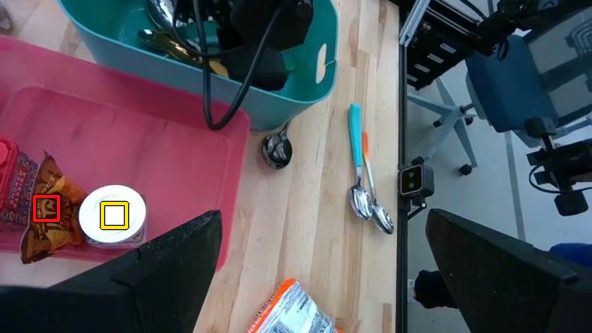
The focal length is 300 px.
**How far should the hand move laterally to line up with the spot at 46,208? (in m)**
left: 0.195

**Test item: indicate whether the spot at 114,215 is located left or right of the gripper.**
left

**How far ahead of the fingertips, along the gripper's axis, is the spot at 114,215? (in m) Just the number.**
0.100

